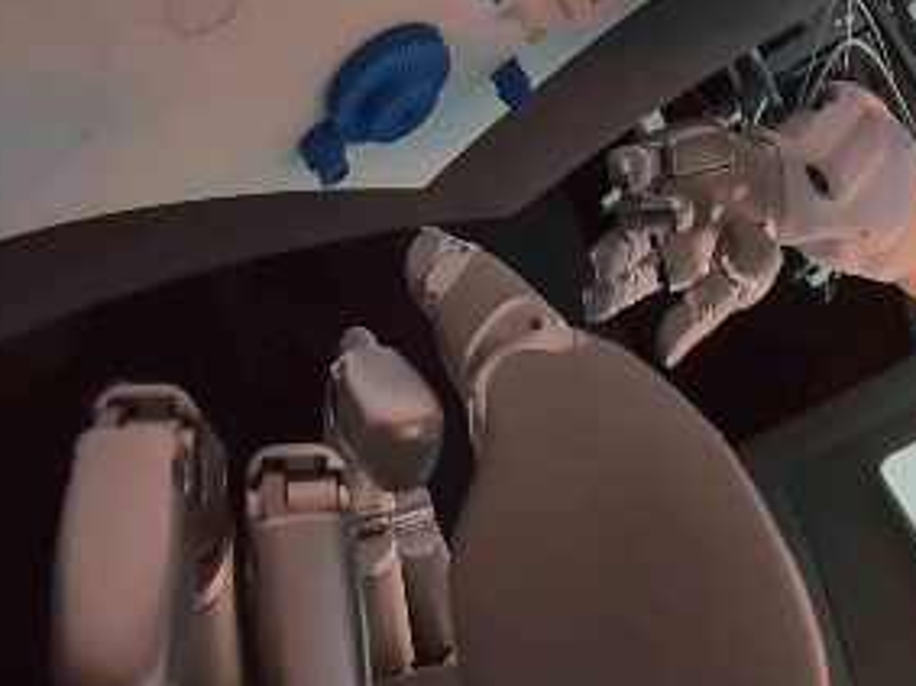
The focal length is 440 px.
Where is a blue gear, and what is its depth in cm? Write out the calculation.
Pixel: (390, 85)
Edges: (339, 135), (438, 37)
Size in the image = sqrt((438 - 339)^2 + (135 - 37)^2) = 139 px
True size: about 5.6 cm
Depth = focal length * true size / size in the image = 440 * 5.6 / 139 = 17.7 cm
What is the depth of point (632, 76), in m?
0.38
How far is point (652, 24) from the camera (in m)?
0.28
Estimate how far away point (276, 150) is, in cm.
18.1
